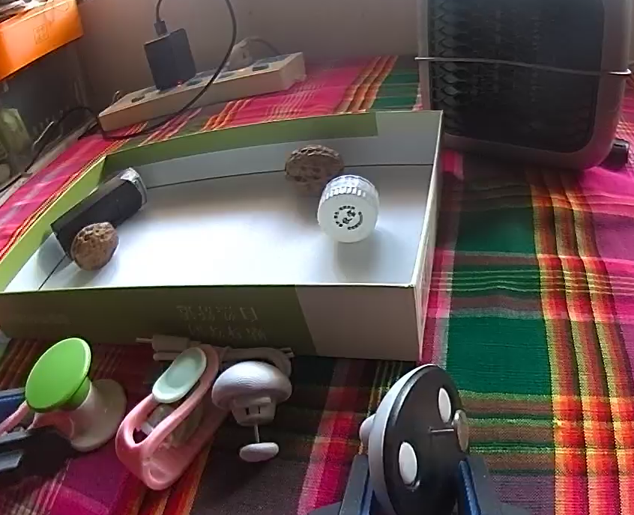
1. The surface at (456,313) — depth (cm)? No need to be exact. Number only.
17
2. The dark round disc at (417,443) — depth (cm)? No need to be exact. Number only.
10
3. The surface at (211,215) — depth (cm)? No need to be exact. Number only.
27
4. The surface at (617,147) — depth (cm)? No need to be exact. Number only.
24
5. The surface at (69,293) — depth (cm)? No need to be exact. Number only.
18
